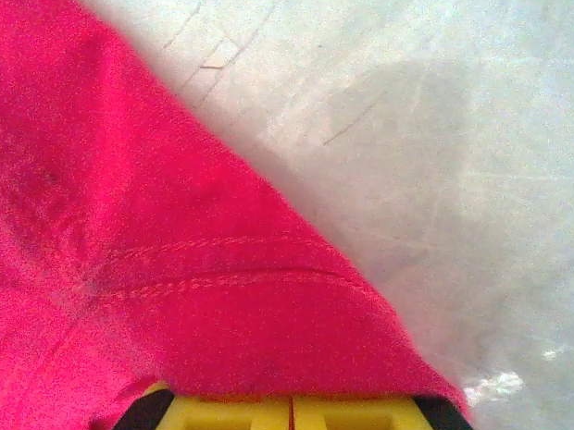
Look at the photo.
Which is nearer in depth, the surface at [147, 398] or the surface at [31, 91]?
The surface at [147, 398]

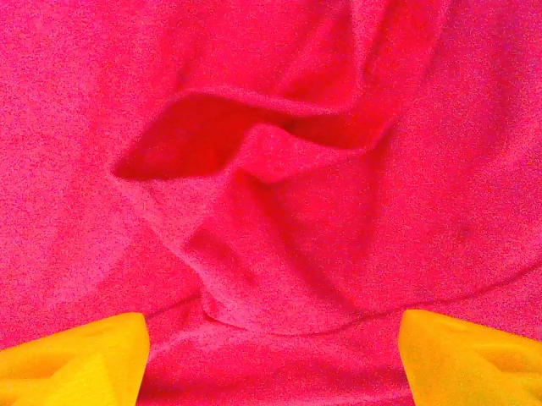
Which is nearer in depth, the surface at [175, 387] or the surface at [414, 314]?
The surface at [414, 314]

